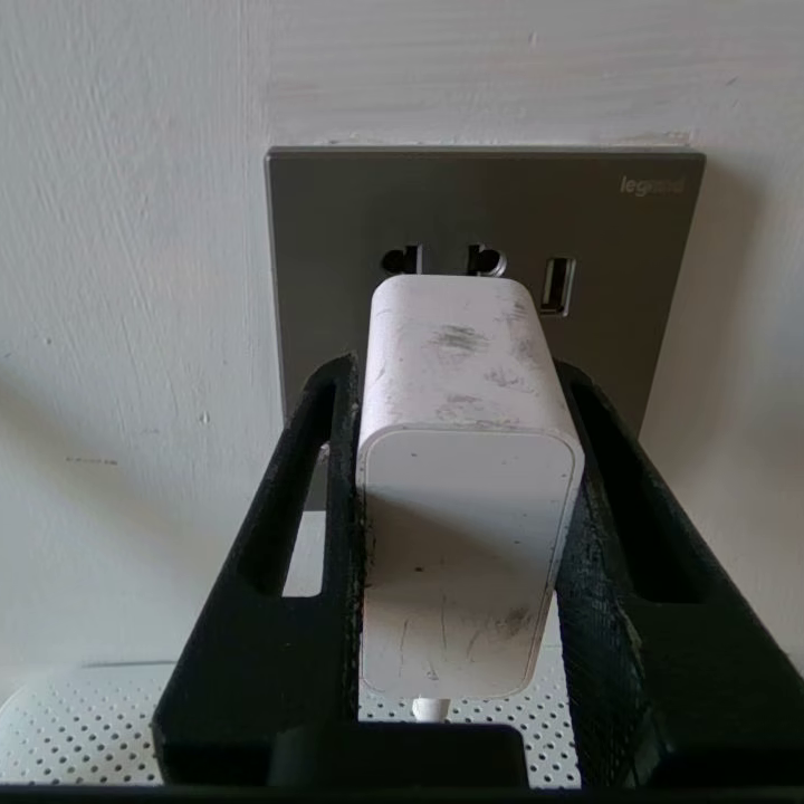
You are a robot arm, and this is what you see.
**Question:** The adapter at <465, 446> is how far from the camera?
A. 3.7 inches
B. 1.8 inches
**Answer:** A.

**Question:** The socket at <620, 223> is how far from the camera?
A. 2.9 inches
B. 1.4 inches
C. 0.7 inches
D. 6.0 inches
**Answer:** D.

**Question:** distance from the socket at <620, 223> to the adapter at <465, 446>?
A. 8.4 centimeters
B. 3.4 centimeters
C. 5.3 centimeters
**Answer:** A.

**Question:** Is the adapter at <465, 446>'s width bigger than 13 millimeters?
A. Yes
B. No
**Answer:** A.

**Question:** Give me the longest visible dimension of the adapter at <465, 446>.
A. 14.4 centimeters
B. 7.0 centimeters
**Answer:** B.

